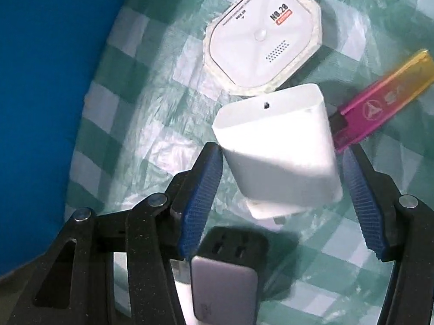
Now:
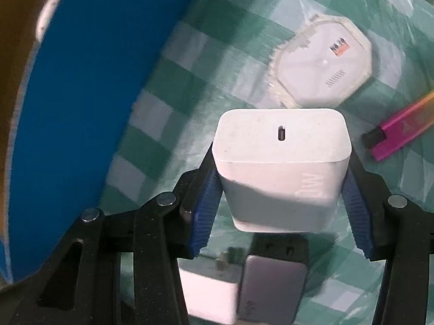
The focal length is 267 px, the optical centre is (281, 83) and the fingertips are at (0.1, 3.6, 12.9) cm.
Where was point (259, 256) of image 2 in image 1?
[203, 257]
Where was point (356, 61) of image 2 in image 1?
[301, 29]
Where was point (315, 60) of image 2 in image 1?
[253, 32]
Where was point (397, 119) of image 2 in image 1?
[364, 98]
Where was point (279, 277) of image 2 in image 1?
[227, 280]
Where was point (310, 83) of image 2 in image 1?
[248, 59]
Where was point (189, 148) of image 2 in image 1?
[137, 139]
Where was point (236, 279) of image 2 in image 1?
[188, 281]
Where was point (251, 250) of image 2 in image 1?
[198, 250]
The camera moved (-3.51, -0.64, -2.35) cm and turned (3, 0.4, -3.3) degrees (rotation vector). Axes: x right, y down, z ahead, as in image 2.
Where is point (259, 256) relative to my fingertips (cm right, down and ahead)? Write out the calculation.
Same point in image 1: (203, 257)
Lens distortion: too large to triangulate
Estimated depth: about 13.6 cm
Right of the camera: about -1.3 cm
Down from the camera: about 10.4 cm
From the fingertips = (right, down, depth) - fingertips = (-1.3, 10.4, 13.6) - (0.1, 3.6, 12.9) = (-1.4, 6.8, 0.7) cm
Would the fingertips close on that exact spot? no
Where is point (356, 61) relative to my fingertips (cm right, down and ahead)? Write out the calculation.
Same point in image 1: (301, 29)
Lens distortion: small
Without the rotation = (301, 29) rotated by (-3, -0.4, 3.3) degrees = (302, 45)
Parallax in x = 302 - 356 = -54 px
Pixels from centre = 302 - 281 = 21 px
Depth = (focal length * move right - pixels from centre * move ahead) / parallax = (267 * (-3.51) - 21 * (-2.35)) / (-54) = (-937.17 - (-49.35)) / (-54) = -887.82 / (-54) = 16.4 cm
Right of the camera: about 4.8 cm
Down from the camera: about -1.4 cm
From the fingertips = (right, down, depth) - fingertips = (4.8, -1.4, 16.4) - (0.1, 3.6, 12.9) = (4.7, -5.0, 3.5) cm
Would the fingertips close on that exact spot? no
